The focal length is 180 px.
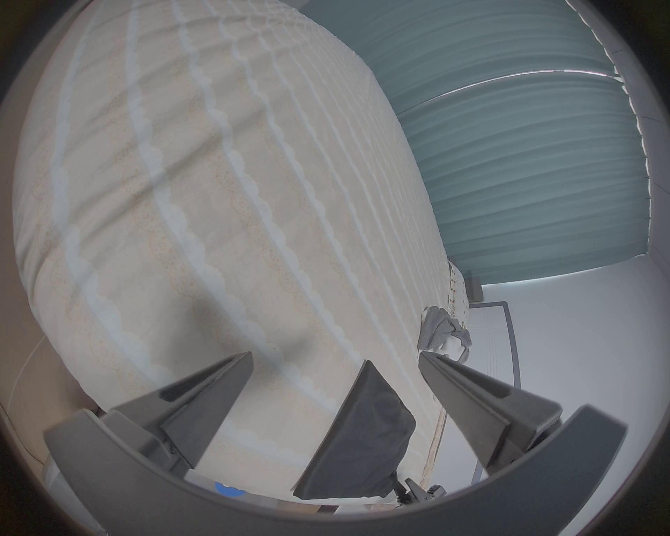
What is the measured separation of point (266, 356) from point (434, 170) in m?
1.634

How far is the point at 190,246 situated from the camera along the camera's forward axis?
0.371ft

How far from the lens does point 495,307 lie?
116.7 cm

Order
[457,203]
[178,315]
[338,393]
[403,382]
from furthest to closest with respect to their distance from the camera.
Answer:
[457,203] → [403,382] → [338,393] → [178,315]

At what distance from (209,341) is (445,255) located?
1444mm

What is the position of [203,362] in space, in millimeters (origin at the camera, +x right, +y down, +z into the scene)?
(-96, 69, 107)

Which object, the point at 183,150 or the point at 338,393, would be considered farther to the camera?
the point at 338,393

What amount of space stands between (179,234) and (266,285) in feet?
0.278

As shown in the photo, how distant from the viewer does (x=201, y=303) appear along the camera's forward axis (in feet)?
0.376

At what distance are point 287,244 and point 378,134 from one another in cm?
54.3

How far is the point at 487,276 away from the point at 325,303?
1.934m

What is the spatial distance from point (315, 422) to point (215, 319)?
0.166 meters

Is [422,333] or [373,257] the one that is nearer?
[373,257]

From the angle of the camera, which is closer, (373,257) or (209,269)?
(209,269)

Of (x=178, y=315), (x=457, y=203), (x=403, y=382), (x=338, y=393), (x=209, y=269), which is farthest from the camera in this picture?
(x=457, y=203)

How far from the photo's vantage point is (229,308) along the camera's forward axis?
0.431ft

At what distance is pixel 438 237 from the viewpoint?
107.8cm

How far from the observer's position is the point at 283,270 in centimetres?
17.6

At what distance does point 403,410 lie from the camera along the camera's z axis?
1.063ft

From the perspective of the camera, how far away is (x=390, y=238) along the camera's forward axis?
39.6 centimetres

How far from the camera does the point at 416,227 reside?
0.627 meters

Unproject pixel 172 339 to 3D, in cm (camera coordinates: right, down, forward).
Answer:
(-11.0, 4.9, 9.3)

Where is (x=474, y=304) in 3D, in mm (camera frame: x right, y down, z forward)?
(1218, 315, 1308)
